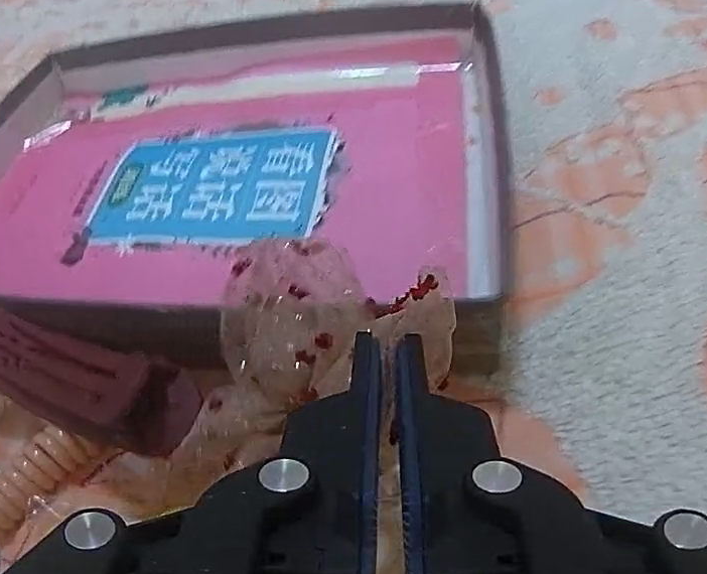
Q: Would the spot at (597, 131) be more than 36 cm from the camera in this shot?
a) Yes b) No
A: b
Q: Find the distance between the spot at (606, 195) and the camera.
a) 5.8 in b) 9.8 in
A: b
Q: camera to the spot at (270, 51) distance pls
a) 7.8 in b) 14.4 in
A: b
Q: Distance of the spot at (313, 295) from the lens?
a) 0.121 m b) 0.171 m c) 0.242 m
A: b
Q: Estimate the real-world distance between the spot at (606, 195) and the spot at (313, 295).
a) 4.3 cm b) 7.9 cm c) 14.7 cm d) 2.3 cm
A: c
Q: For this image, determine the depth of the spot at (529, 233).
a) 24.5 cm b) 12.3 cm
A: a
